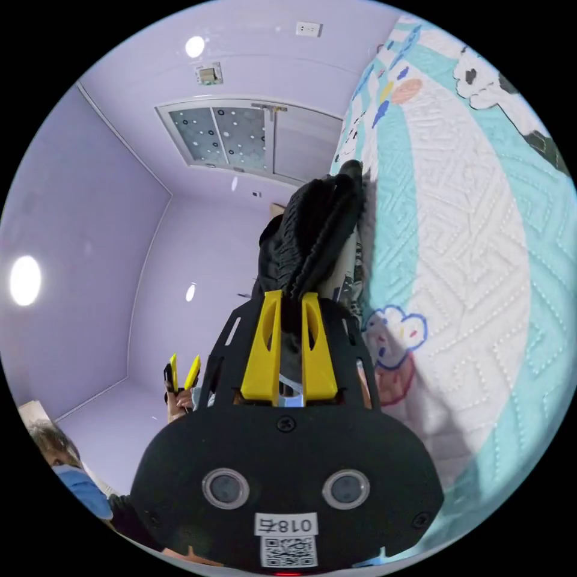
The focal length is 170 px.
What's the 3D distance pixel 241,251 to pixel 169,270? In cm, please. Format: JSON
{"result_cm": 113.5}
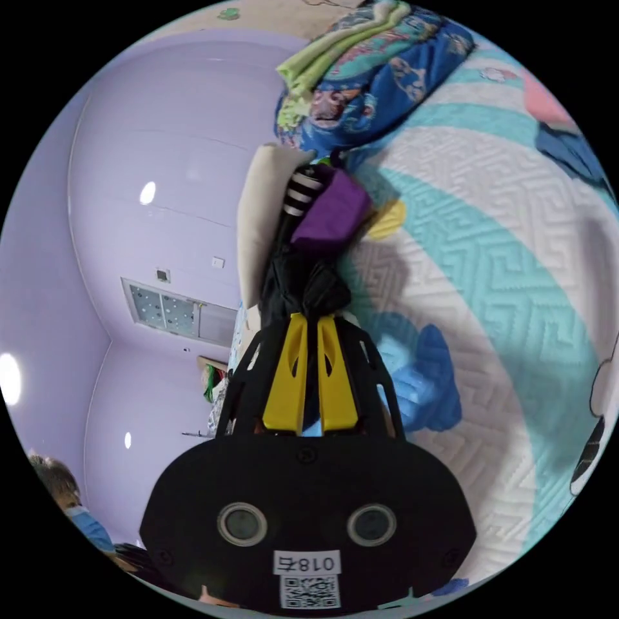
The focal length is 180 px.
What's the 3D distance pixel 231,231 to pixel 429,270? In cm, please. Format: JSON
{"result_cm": 137.3}
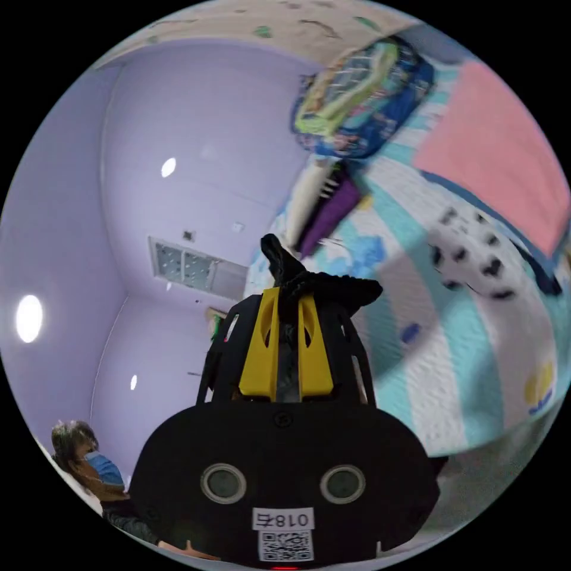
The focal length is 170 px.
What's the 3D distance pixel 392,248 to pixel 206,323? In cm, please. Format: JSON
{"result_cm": 333.7}
